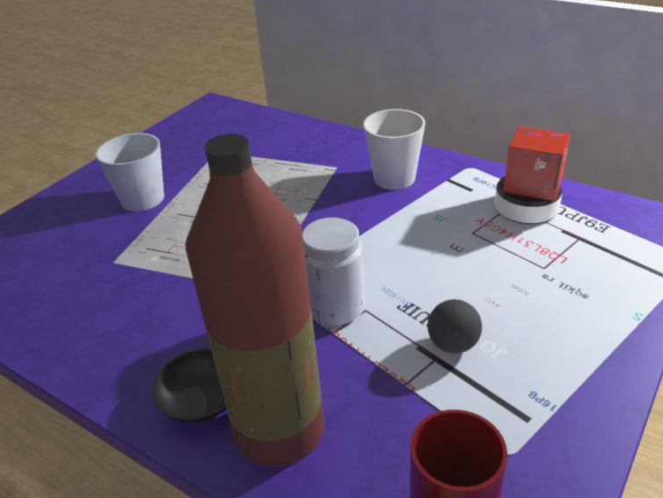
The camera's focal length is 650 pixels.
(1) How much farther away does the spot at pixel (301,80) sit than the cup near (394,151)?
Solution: 45.4 cm
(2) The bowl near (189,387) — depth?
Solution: 67.4 cm
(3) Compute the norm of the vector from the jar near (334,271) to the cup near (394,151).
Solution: 28.5 cm
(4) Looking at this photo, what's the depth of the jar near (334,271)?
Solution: 67.9 cm
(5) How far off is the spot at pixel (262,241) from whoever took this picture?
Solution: 45.5 cm
